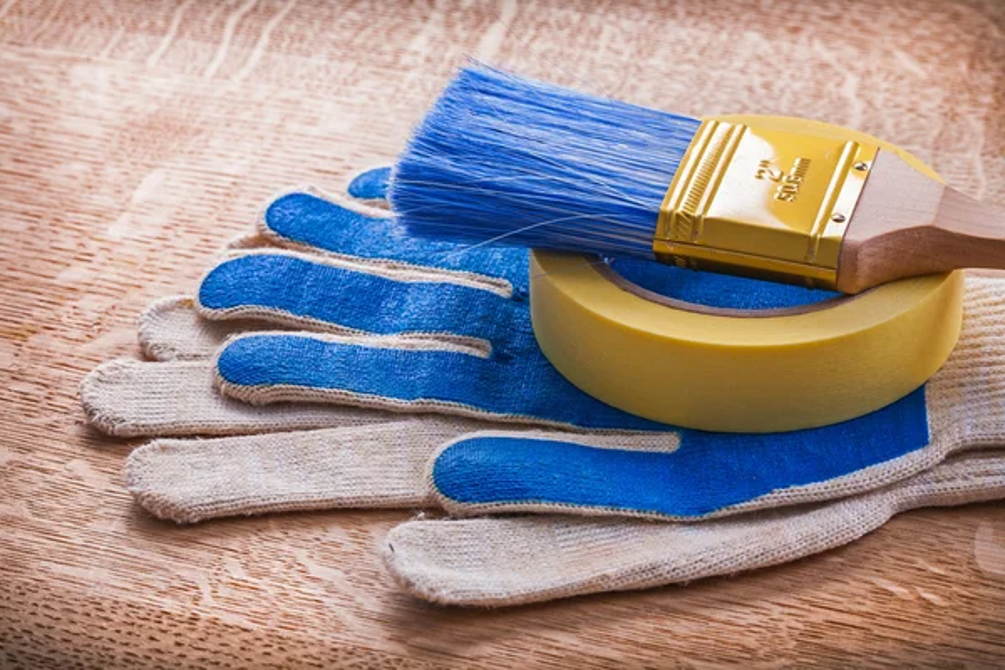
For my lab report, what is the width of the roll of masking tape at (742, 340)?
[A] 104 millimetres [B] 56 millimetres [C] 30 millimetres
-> A
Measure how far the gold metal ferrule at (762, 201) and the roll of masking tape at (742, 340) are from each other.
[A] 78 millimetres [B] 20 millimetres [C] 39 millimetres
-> C
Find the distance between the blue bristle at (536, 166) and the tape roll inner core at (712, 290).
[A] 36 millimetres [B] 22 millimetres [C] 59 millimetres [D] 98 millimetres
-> C
